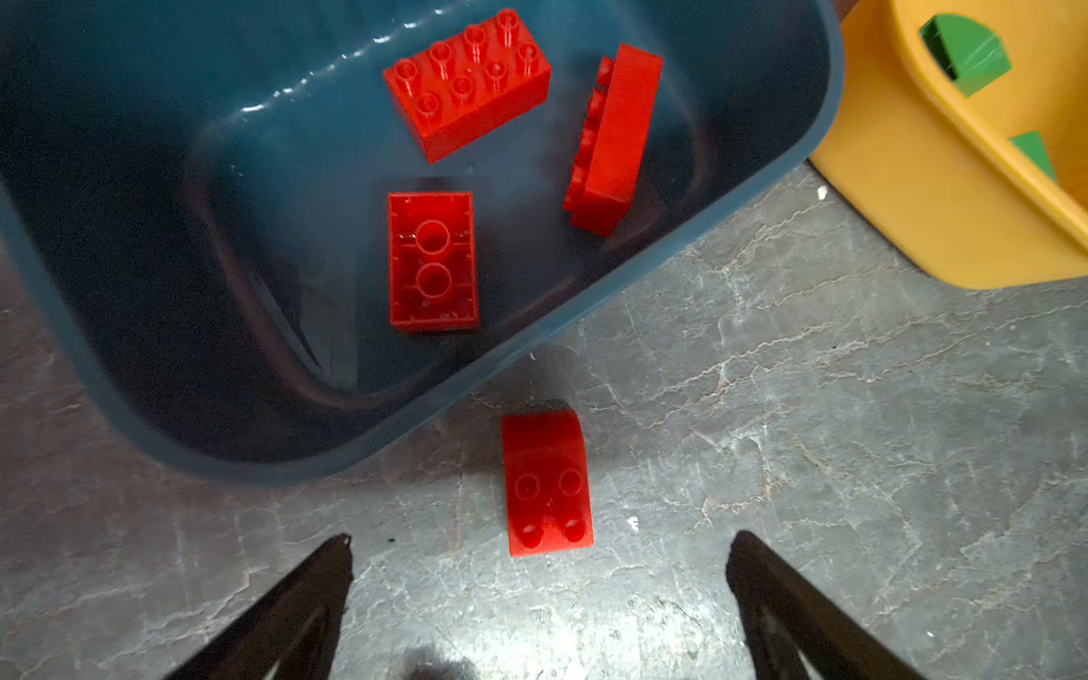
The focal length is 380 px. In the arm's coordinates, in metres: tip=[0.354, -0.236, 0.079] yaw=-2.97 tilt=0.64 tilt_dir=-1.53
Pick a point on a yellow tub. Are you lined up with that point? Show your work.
Yellow tub: pixel (916, 154)
Spot straight below the gripper: (523, 510)
Offset right in the picture ≈ 0.154 m
Offset up in the picture ≈ 0.127 m
Picture right, in the arm's axes = (cos(yaw), sin(yaw)) = (cos(-2.97), sin(-2.97)) = (-0.985, -0.171)
Picture up, in the arm's axes = (-sin(yaw), cos(yaw)) = (0.171, -0.985)
Move = offset right × picture right + offset up × picture up = 0.154 × (-0.985, -0.171) + 0.127 × (0.171, -0.985) = (-0.130, -0.151) m
Goal = tip + move = (0.354, -0.236) + (-0.130, -0.151) = (0.224, -0.387) m
Length of the move = √((-0.130)² + (-0.151)²) = 0.199 m
Lined up (within 0.02 m)? 0.199 ≥ 0.02, so no
